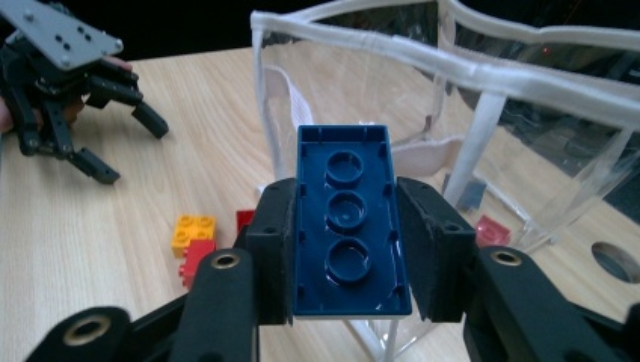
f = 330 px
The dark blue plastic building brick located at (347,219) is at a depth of 9 cm.
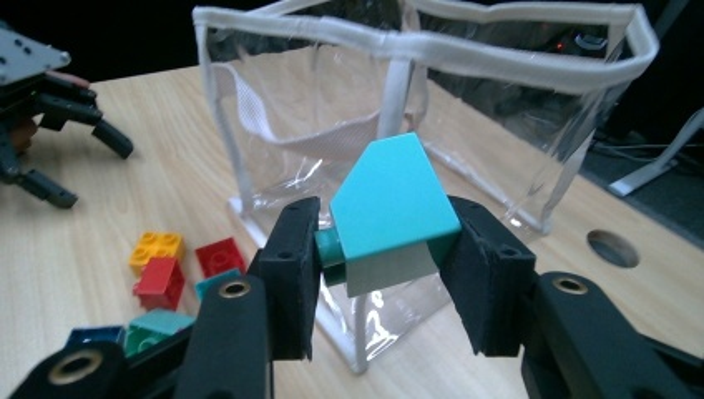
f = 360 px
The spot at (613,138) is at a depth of 175 cm.
